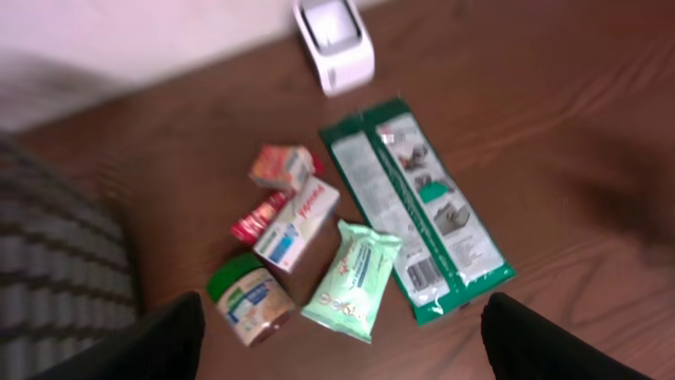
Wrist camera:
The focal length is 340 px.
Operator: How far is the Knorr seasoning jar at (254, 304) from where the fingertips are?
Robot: 29.1 cm away.
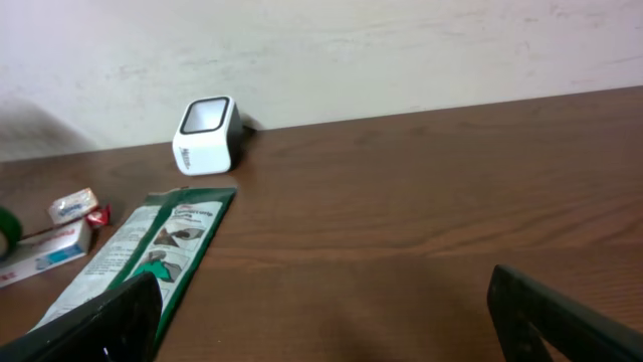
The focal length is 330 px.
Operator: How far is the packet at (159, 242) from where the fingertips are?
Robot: 32.1 cm away.
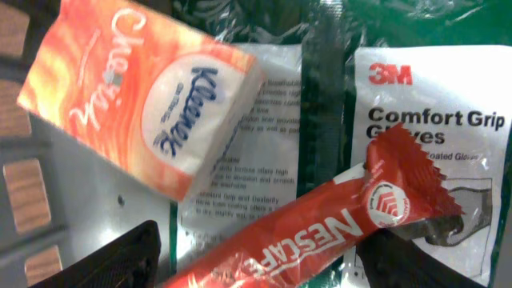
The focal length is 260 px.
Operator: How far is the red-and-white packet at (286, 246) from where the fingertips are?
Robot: 1.5 cm away.
